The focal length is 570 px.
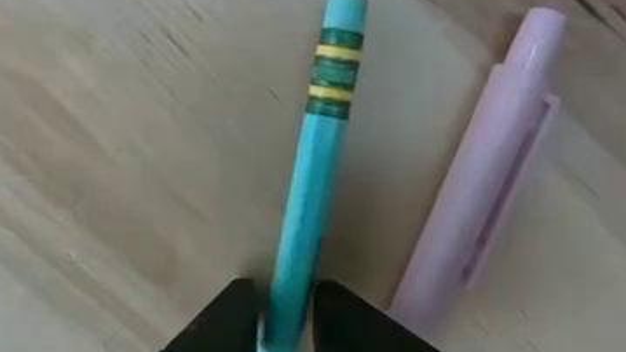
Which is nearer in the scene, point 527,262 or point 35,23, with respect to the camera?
point 35,23

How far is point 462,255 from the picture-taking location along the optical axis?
4.37 inches

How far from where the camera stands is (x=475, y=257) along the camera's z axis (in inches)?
4.42

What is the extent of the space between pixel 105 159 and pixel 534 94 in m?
0.08

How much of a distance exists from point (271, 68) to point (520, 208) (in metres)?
0.05

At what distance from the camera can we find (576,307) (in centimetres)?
11.8

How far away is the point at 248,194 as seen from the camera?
0.10 m

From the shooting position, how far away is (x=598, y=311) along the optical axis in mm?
119

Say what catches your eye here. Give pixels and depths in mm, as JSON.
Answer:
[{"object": "teal pencil", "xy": [307, 173], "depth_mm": 100}, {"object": "pink pen", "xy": [473, 189], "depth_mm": 108}]

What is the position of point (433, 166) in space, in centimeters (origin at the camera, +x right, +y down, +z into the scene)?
(2.2, -0.2, 10.9)

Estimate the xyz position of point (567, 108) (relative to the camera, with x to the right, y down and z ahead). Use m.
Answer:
(0.046, -0.012, 0.111)

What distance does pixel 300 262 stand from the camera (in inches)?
4.04

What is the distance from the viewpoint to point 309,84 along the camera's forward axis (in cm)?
10.3

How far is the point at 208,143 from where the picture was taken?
4.04 inches

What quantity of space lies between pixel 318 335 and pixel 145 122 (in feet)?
0.16

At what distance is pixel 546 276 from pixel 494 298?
0.01 m
